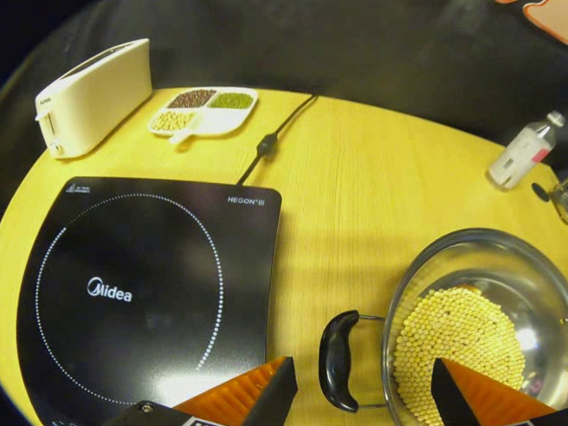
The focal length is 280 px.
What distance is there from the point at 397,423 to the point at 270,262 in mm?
163

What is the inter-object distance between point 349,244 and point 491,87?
17.51 inches

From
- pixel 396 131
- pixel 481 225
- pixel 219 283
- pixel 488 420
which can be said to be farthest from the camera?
pixel 396 131

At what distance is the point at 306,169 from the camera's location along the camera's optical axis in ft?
1.159

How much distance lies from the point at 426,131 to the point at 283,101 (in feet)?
0.877

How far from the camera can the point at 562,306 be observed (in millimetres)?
163

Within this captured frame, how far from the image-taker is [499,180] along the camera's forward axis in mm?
355

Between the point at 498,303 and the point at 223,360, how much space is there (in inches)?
11.39

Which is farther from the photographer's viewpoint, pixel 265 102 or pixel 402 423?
pixel 265 102

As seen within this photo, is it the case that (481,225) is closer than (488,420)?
No

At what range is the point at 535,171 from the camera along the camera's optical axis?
1.424ft

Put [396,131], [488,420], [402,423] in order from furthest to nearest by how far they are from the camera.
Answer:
[396,131]
[402,423]
[488,420]

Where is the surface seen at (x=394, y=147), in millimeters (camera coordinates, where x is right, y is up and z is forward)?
(167, 122, 403)

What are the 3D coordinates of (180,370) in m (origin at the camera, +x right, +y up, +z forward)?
(-0.083, -0.116, 0.157)

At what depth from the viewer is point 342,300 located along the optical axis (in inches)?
9.57

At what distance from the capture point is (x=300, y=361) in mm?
204

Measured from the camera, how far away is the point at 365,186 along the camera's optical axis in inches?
13.43

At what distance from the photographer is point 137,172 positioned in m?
0.334

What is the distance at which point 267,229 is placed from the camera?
23.5 cm

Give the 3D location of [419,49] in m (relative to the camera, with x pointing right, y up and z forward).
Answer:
(0.190, 0.322, 0.347)

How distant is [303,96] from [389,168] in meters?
0.234

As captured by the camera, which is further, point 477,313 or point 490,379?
point 477,313

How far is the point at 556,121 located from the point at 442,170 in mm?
215
